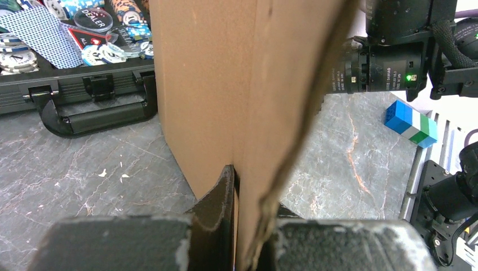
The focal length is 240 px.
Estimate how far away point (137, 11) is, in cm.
39.4
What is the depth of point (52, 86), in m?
0.278
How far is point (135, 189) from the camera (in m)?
0.294
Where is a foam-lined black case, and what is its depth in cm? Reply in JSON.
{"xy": [47, 88], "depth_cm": 27.8}
